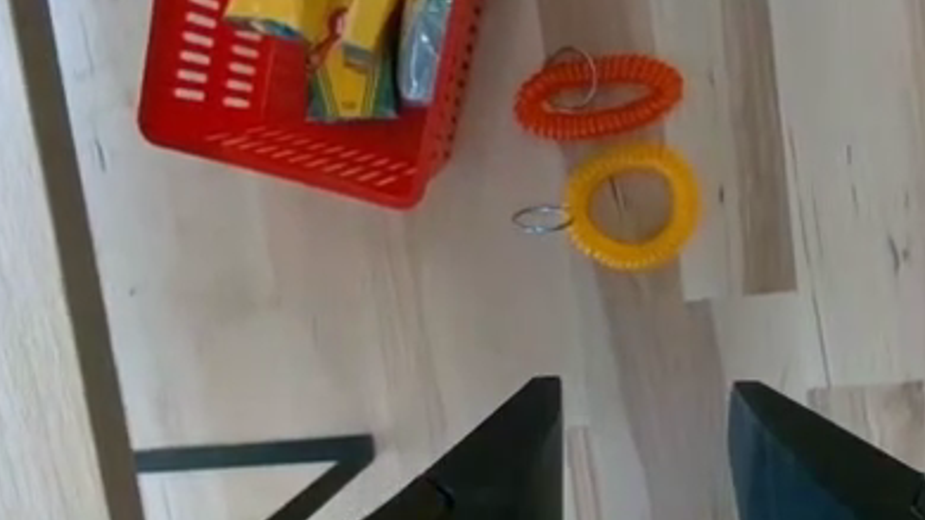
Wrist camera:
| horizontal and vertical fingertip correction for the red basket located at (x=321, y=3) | 10 cm left, 6 cm up |
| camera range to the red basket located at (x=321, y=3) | 28 cm |
